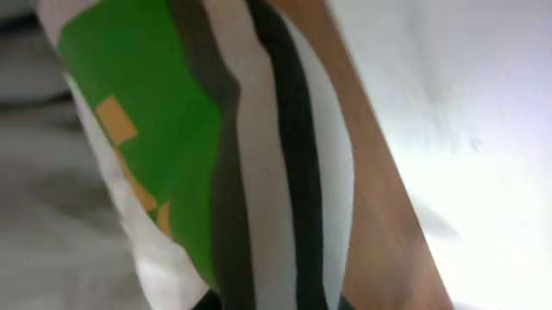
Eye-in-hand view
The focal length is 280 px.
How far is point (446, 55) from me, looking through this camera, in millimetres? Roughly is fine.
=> 460mm
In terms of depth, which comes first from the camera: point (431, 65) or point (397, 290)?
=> Point (431, 65)
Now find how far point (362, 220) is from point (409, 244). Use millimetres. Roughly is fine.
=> 239mm
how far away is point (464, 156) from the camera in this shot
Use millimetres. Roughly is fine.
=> 562mm
